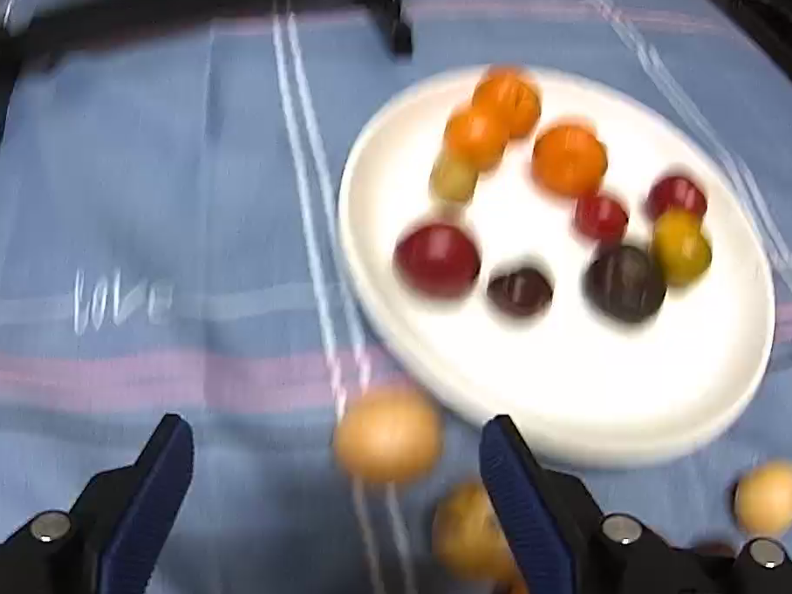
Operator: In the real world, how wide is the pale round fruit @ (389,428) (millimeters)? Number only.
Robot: 44
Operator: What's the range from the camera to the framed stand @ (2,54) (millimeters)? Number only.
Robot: 361
